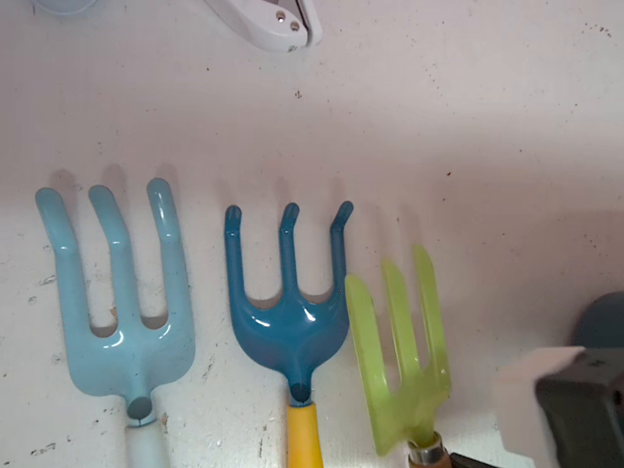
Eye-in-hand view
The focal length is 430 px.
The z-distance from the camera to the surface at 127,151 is 9.4 in.
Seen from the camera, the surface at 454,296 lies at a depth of 11.1 in.
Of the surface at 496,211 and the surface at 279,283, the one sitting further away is the surface at 496,211.
